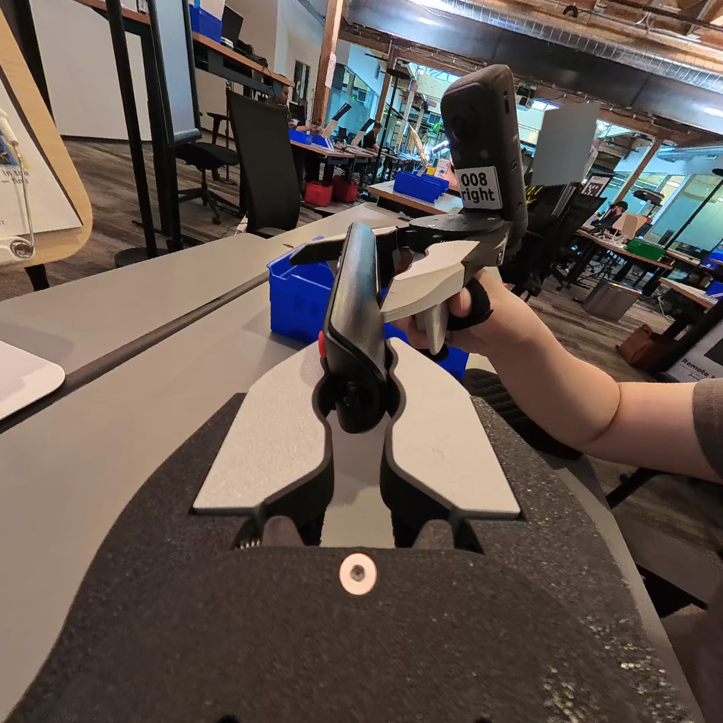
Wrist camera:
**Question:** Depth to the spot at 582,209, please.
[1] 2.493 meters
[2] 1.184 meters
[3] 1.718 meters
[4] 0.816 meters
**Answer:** [3]

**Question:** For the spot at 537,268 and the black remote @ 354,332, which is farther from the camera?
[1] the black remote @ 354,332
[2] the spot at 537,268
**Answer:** [2]

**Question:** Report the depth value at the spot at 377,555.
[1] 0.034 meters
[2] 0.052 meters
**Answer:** [2]

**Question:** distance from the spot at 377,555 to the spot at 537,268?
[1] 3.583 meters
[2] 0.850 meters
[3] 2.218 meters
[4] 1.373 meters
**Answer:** [3]

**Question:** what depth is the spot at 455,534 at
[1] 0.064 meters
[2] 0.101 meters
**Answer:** [1]

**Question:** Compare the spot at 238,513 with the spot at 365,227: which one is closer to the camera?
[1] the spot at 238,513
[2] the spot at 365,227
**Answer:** [1]

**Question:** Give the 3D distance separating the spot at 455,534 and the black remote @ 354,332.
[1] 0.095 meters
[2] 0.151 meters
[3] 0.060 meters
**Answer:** [3]

